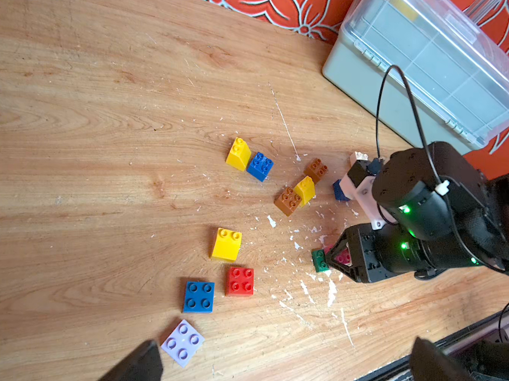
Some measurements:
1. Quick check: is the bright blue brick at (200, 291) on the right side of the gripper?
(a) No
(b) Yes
a
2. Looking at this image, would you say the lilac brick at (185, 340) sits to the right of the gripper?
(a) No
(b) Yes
a
